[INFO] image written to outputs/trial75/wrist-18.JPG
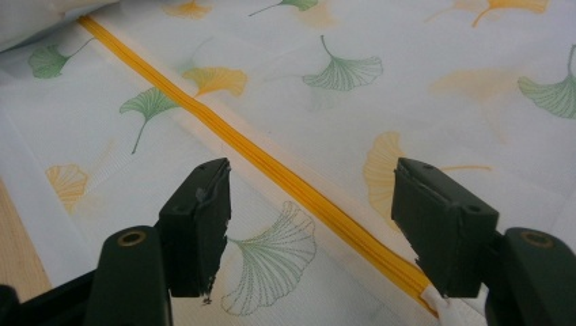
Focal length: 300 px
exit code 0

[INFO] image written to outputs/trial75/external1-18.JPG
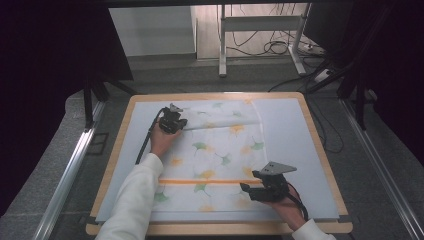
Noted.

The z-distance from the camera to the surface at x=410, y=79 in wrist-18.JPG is 18.6 cm.
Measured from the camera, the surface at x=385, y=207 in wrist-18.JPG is 13.8 cm away.
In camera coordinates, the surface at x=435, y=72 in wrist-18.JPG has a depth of 18.7 cm.
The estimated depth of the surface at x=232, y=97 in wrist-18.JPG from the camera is 19.6 cm.
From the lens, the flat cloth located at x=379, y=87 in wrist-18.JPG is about 18.5 cm away.
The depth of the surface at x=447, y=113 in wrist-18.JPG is 16.6 cm.
